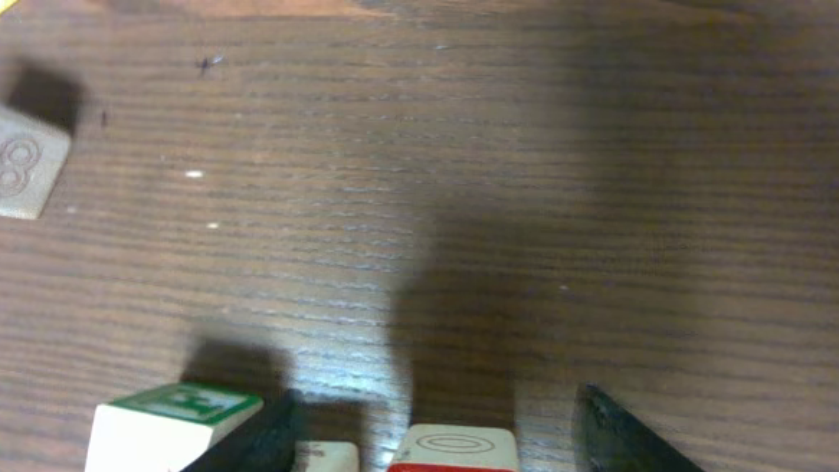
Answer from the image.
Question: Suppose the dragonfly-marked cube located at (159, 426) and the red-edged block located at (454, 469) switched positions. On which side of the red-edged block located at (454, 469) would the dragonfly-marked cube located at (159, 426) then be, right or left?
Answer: Right.

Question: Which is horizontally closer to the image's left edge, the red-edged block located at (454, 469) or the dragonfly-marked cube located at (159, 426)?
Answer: The dragonfly-marked cube.

